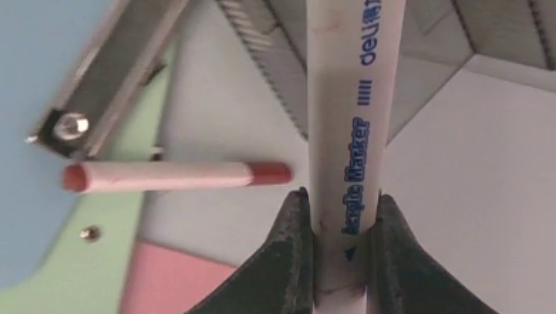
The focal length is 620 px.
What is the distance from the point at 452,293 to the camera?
3.31 inches

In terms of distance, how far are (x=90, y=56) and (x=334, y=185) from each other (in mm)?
186

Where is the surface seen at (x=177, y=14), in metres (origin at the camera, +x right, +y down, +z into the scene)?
(-0.044, -0.063, 0.275)

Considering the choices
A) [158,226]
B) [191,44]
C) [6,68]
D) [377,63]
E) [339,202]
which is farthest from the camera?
[158,226]

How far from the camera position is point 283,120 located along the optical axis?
0.34 meters

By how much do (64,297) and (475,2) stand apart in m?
0.23

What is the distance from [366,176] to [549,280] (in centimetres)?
47.3

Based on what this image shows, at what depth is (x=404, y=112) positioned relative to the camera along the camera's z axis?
0.31m

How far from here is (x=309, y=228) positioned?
11.7 cm

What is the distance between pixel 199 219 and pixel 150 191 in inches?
1.28

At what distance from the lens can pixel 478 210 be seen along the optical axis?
0.44 m

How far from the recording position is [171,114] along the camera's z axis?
0.30 m

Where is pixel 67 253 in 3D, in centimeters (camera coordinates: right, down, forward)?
(-9.1, 4.2, 28.4)

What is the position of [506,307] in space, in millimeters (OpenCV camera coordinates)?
(188, 124, 488)

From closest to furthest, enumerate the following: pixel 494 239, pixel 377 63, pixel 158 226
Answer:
pixel 377 63, pixel 158 226, pixel 494 239

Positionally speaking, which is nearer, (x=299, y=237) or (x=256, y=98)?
(x=299, y=237)

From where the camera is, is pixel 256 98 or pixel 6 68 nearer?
pixel 6 68

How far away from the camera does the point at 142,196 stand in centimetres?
30.8

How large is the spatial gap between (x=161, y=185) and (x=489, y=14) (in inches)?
6.76

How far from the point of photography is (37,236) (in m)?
0.27

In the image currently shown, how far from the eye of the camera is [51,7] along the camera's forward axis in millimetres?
255

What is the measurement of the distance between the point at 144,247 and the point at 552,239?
34.8 cm

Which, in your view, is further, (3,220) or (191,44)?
(191,44)
